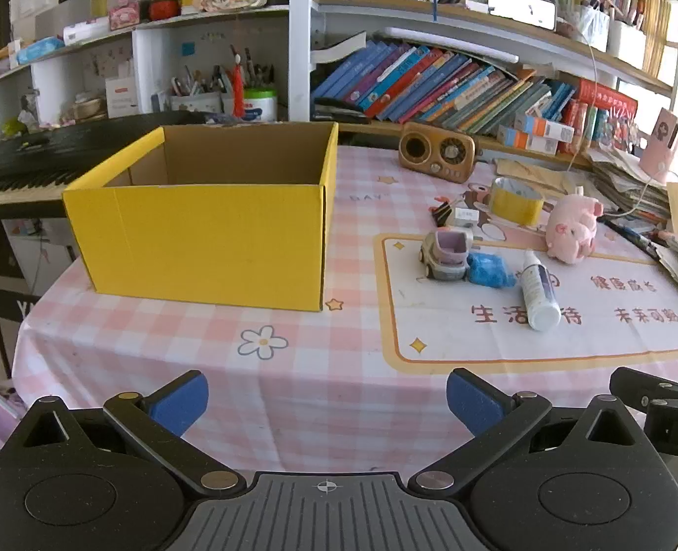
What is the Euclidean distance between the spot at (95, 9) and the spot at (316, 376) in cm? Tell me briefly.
roughly 121.2 cm
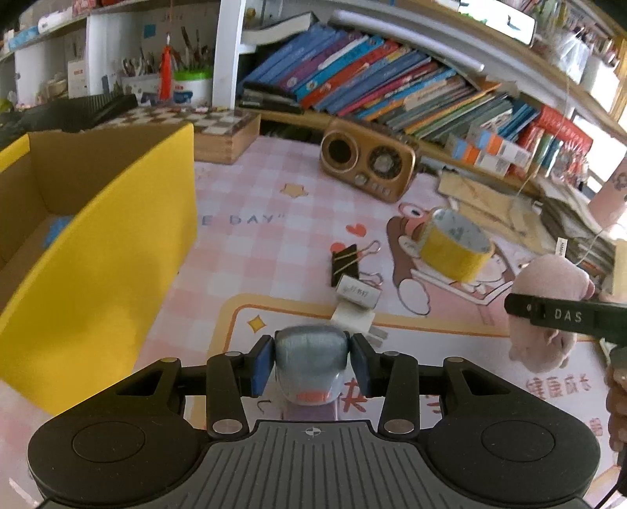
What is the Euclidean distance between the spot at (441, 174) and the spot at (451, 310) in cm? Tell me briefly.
roughly 35.2 cm
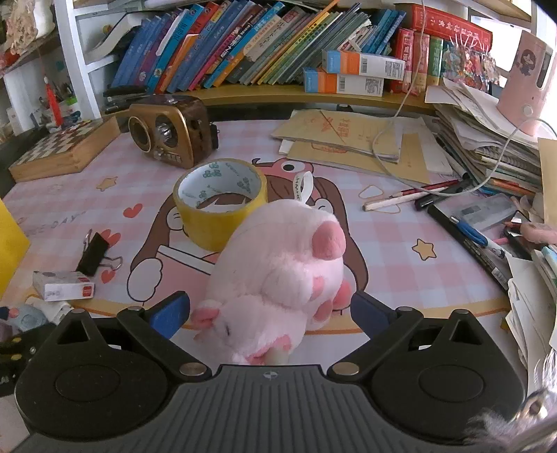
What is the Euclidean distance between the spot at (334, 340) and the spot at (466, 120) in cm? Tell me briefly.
roughly 33.7 cm
